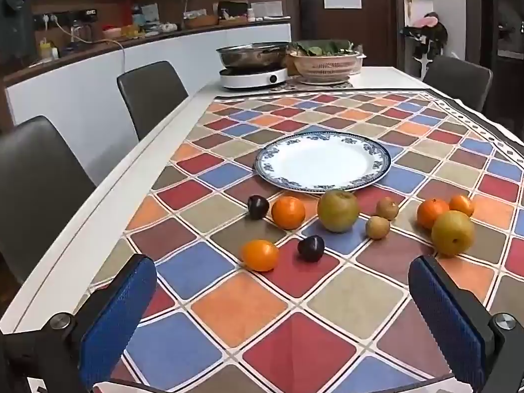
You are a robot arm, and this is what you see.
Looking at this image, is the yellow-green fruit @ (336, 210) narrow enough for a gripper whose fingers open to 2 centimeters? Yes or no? No.
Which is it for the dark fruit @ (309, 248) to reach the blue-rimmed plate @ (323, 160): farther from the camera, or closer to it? Farther.
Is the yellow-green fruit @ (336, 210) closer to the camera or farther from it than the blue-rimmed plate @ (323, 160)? Closer.
